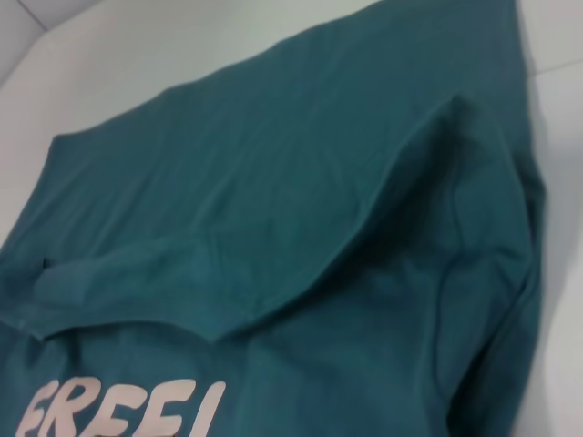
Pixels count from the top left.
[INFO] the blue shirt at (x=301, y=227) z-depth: 14 inches
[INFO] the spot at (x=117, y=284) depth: 17 inches
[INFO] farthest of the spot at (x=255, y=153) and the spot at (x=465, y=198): The spot at (x=255, y=153)
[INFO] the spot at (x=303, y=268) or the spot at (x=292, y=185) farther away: The spot at (x=292, y=185)
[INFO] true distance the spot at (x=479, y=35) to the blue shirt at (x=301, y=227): 7 inches
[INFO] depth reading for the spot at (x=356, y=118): 16 inches
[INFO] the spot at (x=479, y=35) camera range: 16 inches
